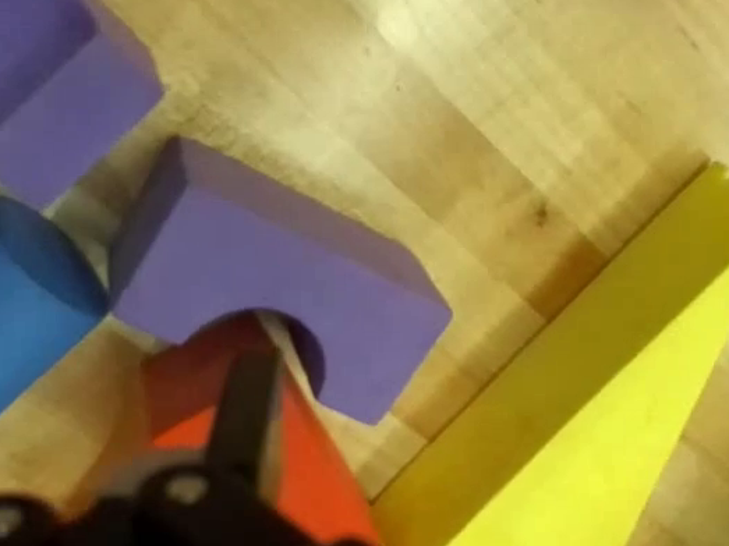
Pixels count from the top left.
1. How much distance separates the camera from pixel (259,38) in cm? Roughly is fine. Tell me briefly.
Looks like 25 cm.
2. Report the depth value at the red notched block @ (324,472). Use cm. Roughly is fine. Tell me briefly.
About 26 cm from the camera.
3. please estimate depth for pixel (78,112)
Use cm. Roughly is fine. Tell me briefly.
21 cm.
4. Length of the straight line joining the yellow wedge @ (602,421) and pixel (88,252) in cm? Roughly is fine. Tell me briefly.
14 cm or so.
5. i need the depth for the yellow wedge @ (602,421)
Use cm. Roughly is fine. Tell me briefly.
I'd estimate 27 cm.
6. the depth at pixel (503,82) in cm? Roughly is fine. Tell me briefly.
The camera is 27 cm from pixel (503,82).
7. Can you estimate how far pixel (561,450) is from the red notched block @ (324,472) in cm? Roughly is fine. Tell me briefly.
Around 6 cm, point to point.
